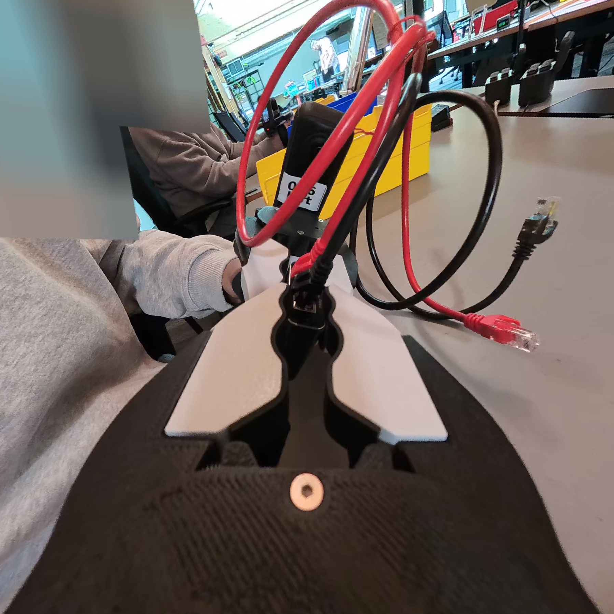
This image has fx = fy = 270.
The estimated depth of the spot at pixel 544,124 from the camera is 450 mm.
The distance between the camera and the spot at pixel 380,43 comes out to 2997 mm.
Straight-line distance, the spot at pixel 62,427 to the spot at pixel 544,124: 748 mm.
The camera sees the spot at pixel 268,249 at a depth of 191 mm.
